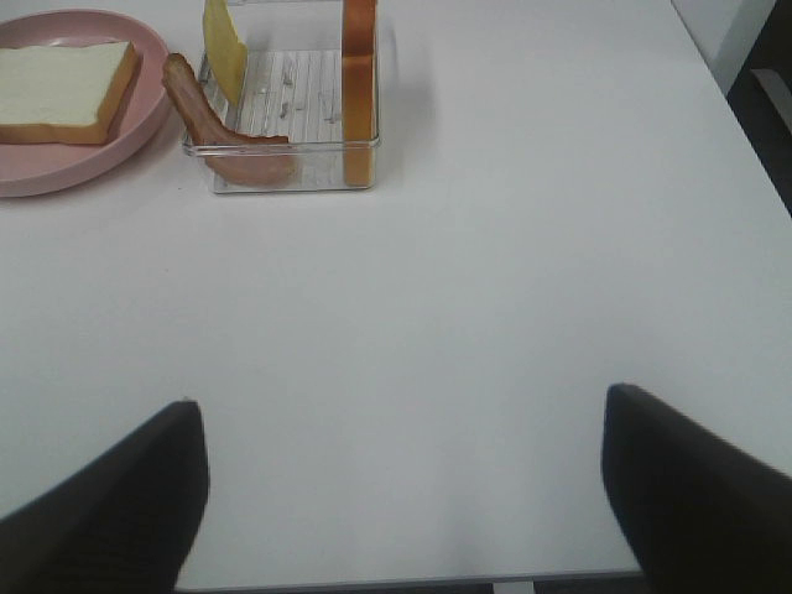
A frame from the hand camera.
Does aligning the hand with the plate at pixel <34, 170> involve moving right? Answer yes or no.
No
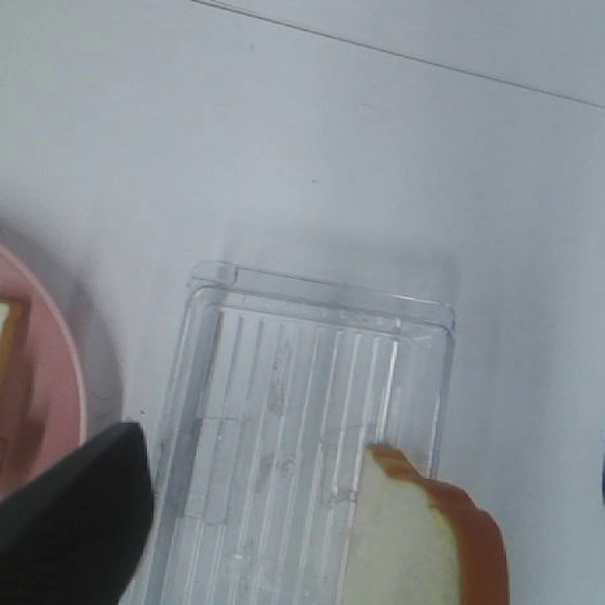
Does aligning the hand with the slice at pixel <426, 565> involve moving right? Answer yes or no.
Yes
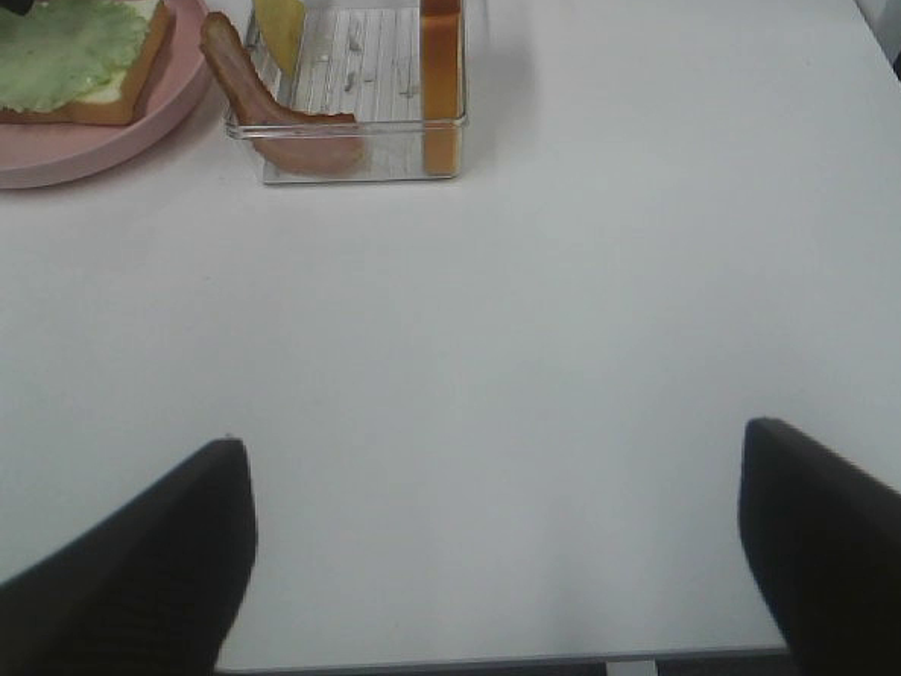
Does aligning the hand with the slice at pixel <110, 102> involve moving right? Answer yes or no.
No
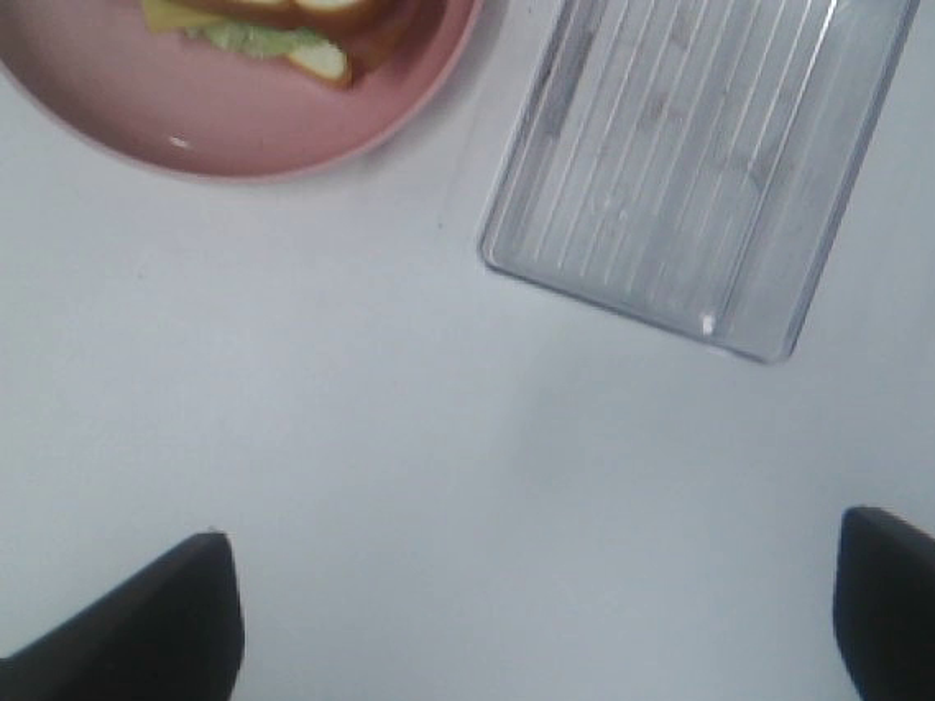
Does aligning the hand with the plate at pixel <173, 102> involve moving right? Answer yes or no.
No
